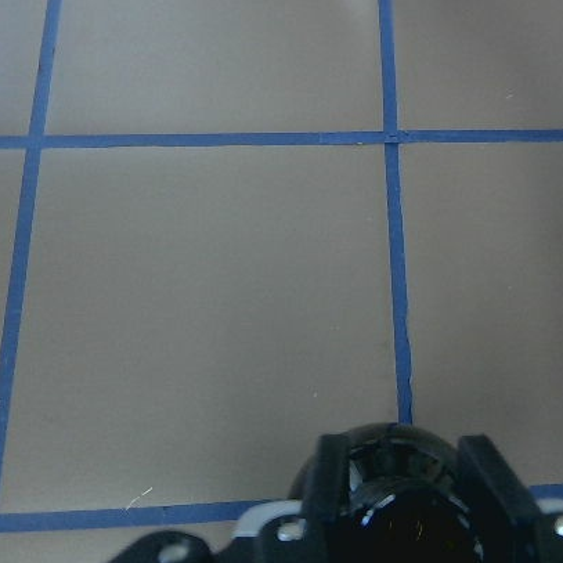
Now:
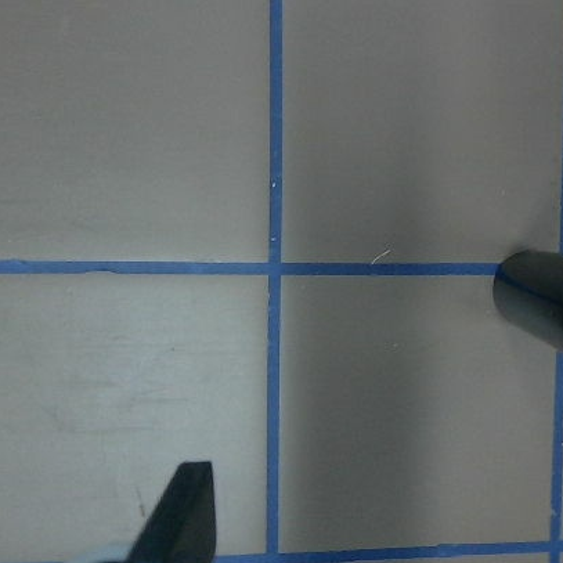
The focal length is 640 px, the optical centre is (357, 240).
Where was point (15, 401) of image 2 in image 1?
out of view
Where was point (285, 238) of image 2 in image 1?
[6, 478]
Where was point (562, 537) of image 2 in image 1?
out of view
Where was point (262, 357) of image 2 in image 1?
out of view
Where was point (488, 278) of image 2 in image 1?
hidden
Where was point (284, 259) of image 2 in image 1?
[1, 509]
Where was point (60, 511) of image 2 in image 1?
out of view
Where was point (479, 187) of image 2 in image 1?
[283, 389]
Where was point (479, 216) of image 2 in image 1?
[284, 429]
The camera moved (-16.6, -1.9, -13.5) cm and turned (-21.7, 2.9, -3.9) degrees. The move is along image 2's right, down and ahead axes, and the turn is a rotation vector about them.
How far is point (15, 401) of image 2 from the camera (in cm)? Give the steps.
In image 1: out of view, so can't triangulate
Depth: about 49.3 cm
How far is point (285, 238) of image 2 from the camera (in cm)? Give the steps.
In image 1: (6, 478)
Lens distortion: small
Corrected for the turn = (6, 478) rotated by (21.7, -2.9, 3.9) degrees = (-23, 204)
Shift in x = -23 - 285 = -308 px
Pixels from centre = -23 - 357 = -380 px
Depth = (focal length * move right - pixels from centre * move ahead) / shift = (640 * (-16.6) - (-380) * (-13.5)) / (-308) = (-10624 - 5130) / (-308) = -15754 / (-308) = 51.1 cm
